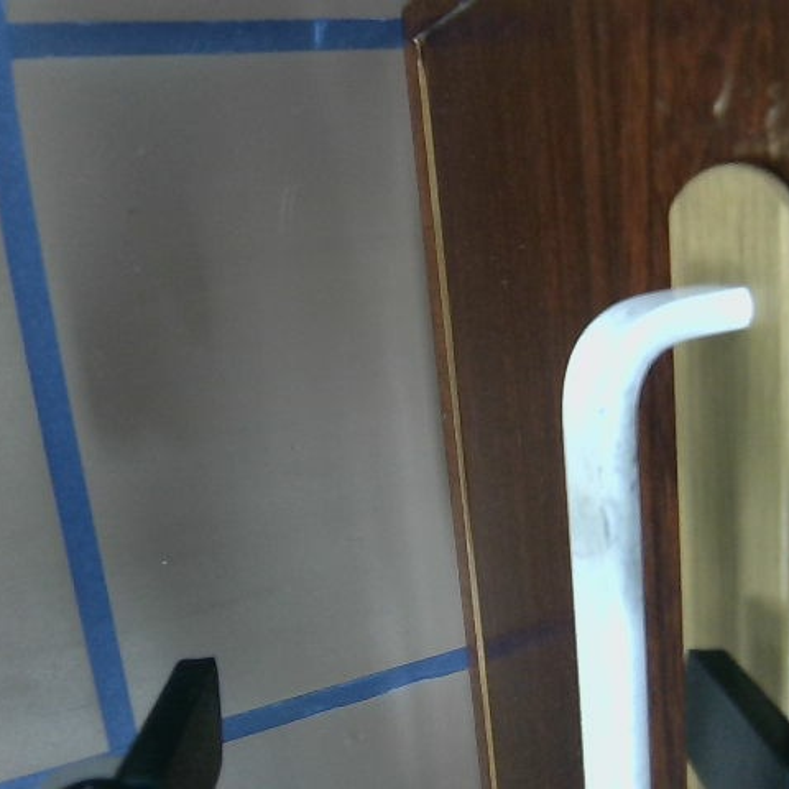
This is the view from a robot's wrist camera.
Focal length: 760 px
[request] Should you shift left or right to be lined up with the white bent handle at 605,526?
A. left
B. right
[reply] B
